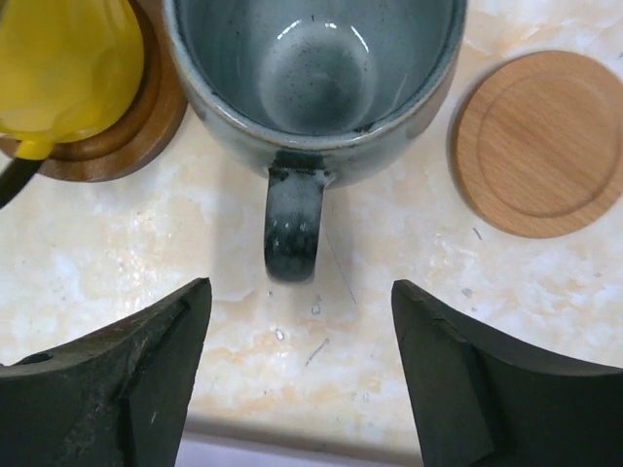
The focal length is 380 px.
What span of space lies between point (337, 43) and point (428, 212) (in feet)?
0.30

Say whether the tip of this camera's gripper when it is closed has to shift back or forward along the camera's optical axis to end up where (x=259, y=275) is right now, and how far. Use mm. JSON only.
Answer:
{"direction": "forward", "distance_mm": 50}

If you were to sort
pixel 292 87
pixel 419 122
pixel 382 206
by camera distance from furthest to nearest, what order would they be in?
pixel 382 206 > pixel 292 87 > pixel 419 122

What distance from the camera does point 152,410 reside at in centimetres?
9.5

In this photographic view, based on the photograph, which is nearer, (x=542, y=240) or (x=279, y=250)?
(x=279, y=250)

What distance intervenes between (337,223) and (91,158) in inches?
4.95

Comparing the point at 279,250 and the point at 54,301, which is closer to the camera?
the point at 279,250

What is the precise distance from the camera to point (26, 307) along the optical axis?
20.4 centimetres

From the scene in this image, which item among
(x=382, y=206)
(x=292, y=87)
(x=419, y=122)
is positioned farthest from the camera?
(x=382, y=206)

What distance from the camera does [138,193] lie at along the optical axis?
19.6cm

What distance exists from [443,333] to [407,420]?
0.14 meters

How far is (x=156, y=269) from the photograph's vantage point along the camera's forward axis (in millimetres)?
200

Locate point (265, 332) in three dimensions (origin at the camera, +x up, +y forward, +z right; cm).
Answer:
(-5.1, 20.2, -2.4)

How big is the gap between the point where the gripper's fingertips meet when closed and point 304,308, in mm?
55

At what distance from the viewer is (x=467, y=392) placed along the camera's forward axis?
0.08m

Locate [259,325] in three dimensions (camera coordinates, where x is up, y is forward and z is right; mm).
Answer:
(-47, 202, -28)

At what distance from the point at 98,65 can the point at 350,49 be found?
0.10 meters

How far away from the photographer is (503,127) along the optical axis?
0.18 meters

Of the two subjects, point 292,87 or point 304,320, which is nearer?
point 292,87

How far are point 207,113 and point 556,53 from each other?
0.563 ft

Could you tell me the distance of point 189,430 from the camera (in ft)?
0.68

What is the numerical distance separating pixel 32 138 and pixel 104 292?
84 millimetres

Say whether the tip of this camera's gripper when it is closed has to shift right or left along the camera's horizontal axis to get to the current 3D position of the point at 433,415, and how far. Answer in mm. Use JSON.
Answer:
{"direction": "right", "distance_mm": 37}

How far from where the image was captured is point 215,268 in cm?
19.9

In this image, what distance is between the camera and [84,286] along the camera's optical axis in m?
0.20

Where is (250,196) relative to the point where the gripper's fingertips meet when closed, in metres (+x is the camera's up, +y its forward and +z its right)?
(0.041, 0.046, -0.027)

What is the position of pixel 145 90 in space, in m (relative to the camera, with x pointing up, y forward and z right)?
(0.069, 0.179, -0.078)
